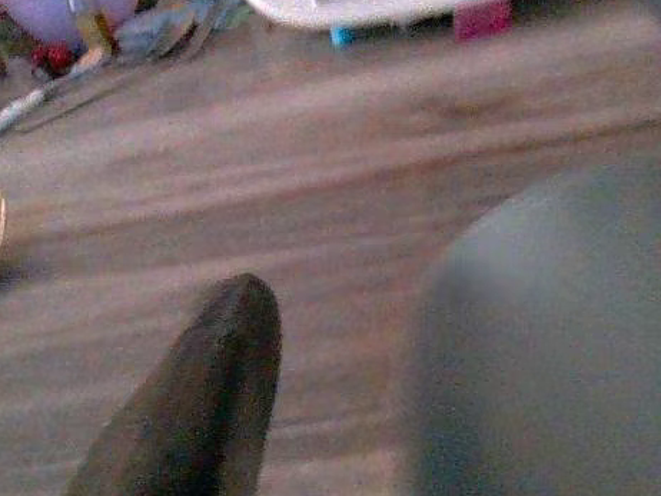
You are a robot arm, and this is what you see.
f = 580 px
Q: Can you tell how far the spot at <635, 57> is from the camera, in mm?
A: 291 millimeters.
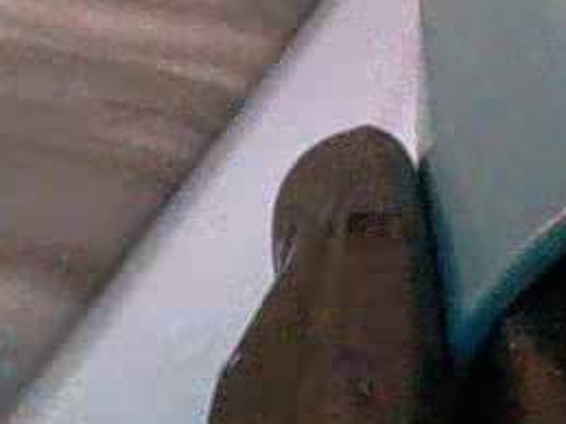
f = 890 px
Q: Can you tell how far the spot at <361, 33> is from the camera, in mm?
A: 215 millimeters.
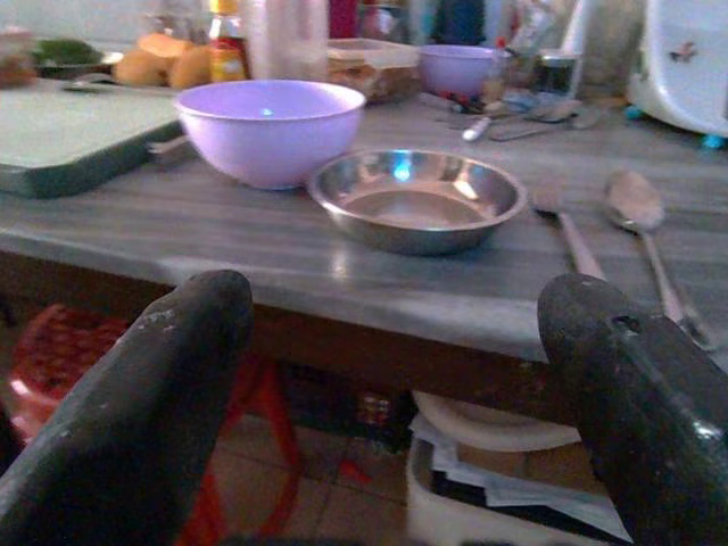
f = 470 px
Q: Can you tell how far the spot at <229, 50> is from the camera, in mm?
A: 568 millimeters.
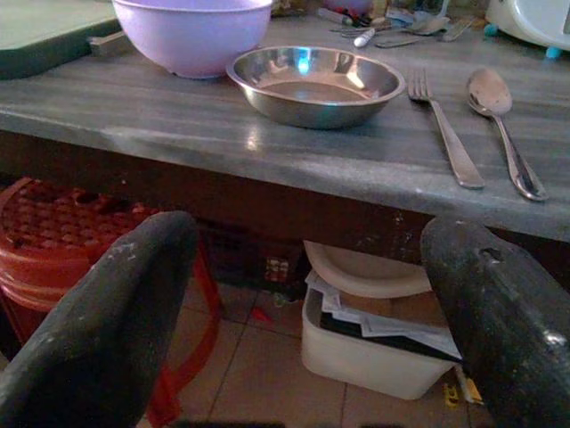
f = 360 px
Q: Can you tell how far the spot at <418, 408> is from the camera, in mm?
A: 790 millimeters.
